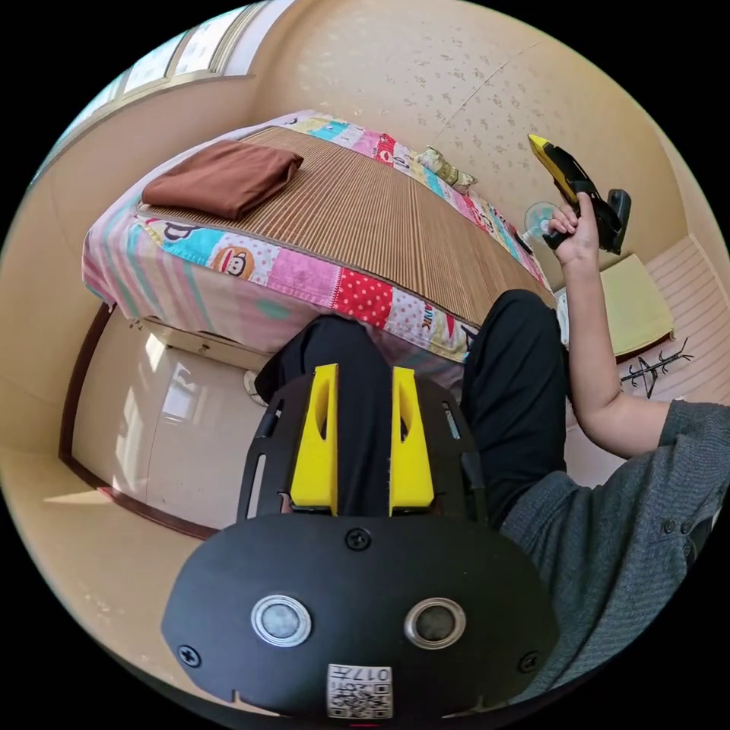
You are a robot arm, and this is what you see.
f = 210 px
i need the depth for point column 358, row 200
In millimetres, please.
532
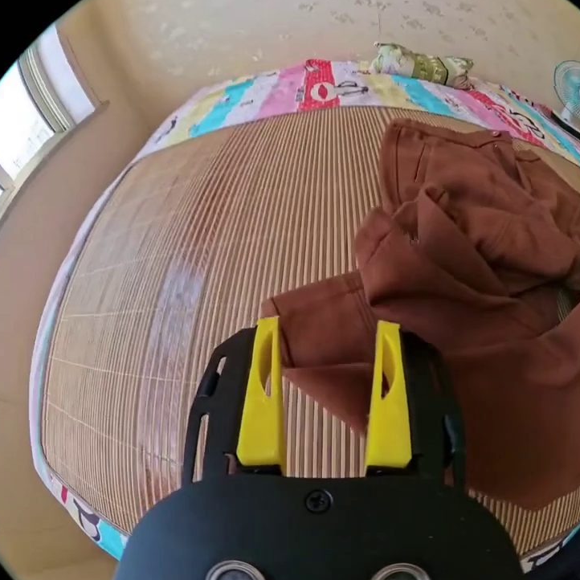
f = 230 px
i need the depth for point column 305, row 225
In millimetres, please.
294
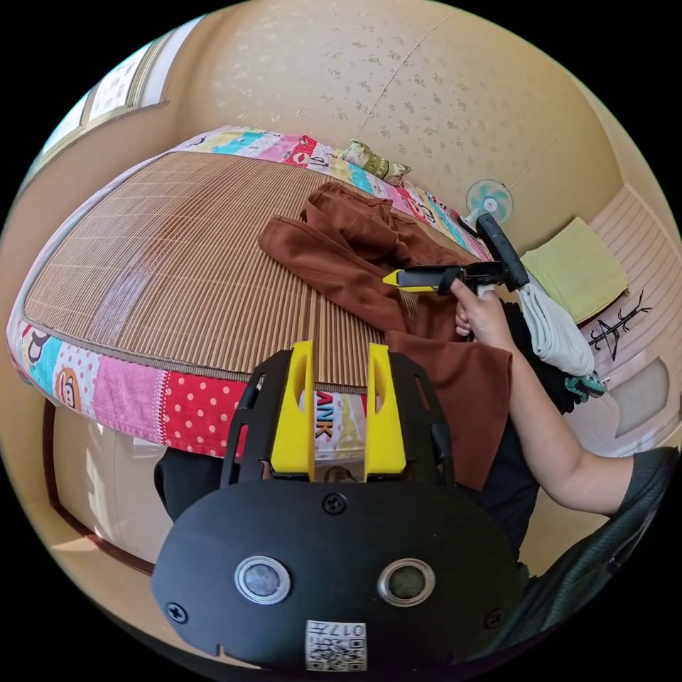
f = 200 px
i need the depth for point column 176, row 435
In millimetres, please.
179
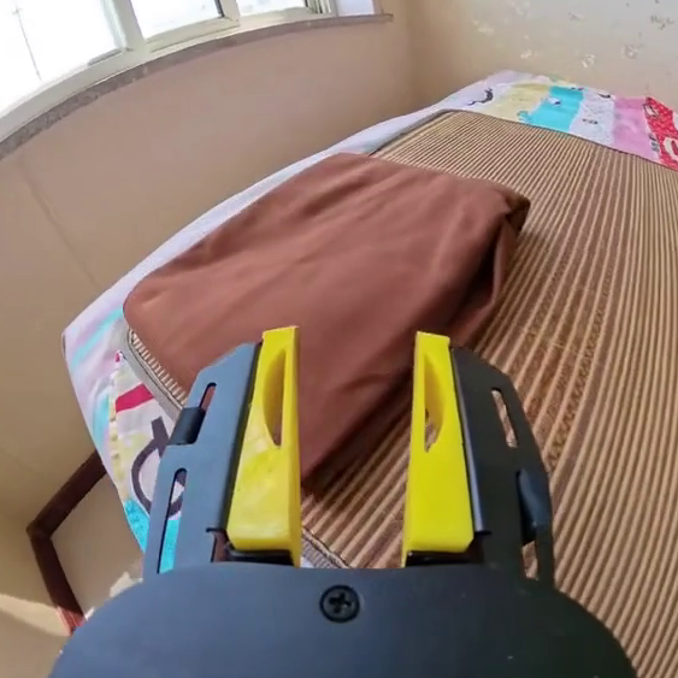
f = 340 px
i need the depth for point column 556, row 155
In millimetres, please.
508
